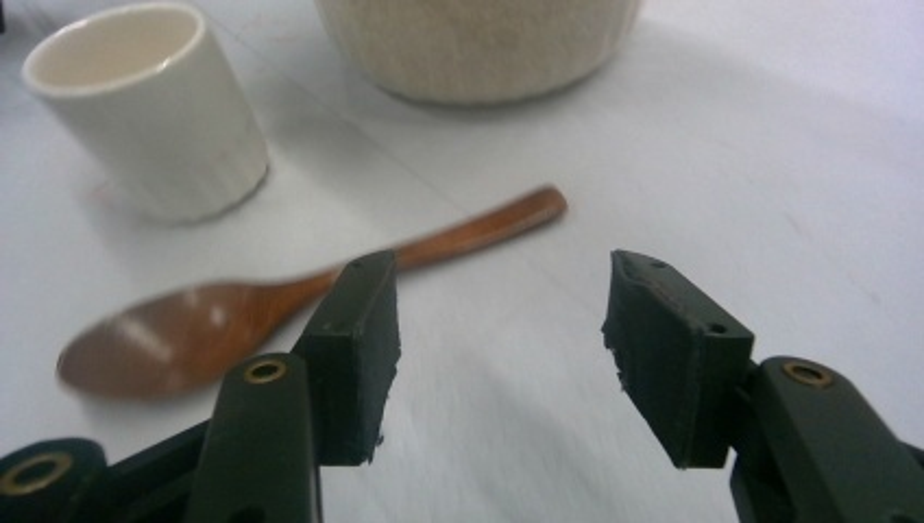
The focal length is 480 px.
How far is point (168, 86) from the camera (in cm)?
16.2
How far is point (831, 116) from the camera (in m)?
0.216
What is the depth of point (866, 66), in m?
0.236
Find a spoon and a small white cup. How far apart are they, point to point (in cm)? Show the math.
Spoon: at (162, 349), depth ≈ 16.6 cm
Small white cup: at (164, 90), depth ≈ 16.1 cm
Gap in the image plane ≈ 9.0 cm
Depth gap = 16.6 - 16.1 = 0.5 cm
Straight-line distance = sqrt(gap in the image plane^2 + depth gap^2) = sqrt(9.0^2 + 0.5^2) = 9.0 cm
